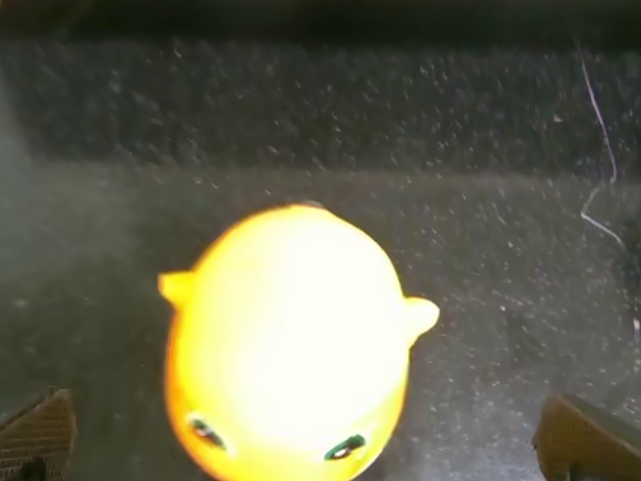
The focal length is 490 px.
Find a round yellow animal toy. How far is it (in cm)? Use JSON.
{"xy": [286, 363], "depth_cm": 9.7}
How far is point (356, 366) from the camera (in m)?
0.10
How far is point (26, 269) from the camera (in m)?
0.26
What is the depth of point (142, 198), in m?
0.27
